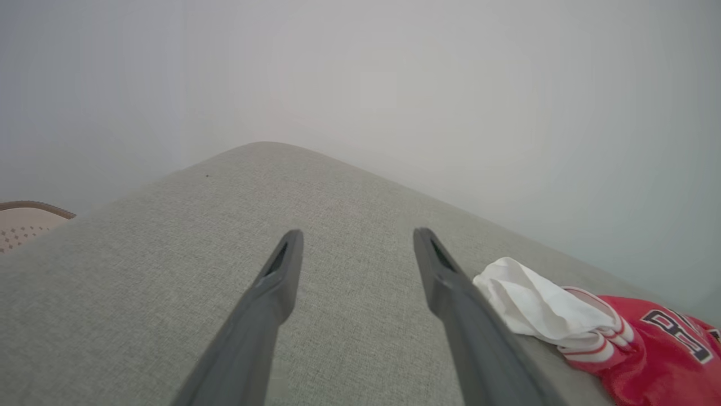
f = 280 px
1. Does point (296, 100) sit beyond the 20 inches mark from the camera?
Yes
2. Are the camera and point (195, 31) separated by more than 50 inches?
No
3. Is the distance from the camera to point (530, 89) smaller than the distance from the camera to point (612, 282)?
No
4. Point (252, 220) or point (284, 132): which one is nearer the camera? Reply in plain English.
That's point (252, 220).
5. distance from point (610, 265) to point (284, 132), in inches? Reply in plain English.
Just about 31.9 inches.
6. Please tell me the depth of point (610, 265) as seen from the camera. In inches, please. Reply in plain English.
23.9 inches from the camera.
